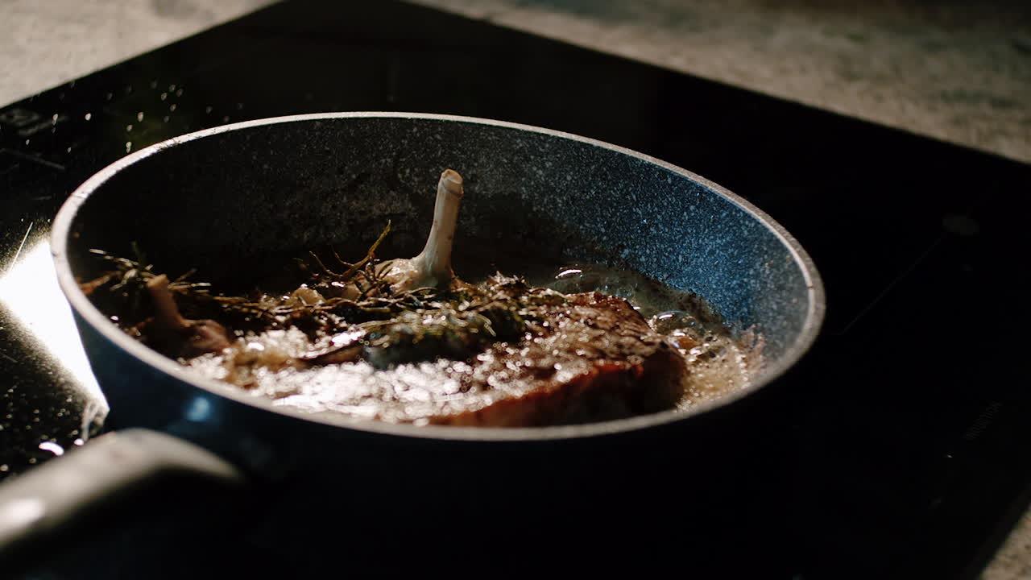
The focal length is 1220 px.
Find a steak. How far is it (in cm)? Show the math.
Location: (483, 382)
Edges: (199, 370), (685, 366)
Size in the image = sqrt((685 - 199)**2 + (370 - 366)**2) = 486 px
Physical size ~ 18.9 cm
Distance = focal length * physical size / size in the image = 1220 * 18.9 / 486 = 47.4 cm
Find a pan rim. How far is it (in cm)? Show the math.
Location: (391, 428)
Edges: (57, 267), (817, 334)
Size in the image = sqrt((817 - 57)**2 + (334 - 267)**2) = 763 px
Physical size ~ 23.8 cm
Distance = focal length * physical size / size in the image = 1220 * 23.8 / 763 = 38.1 cm
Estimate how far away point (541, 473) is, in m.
0.36
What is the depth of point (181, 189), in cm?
52.3
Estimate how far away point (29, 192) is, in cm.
60.2
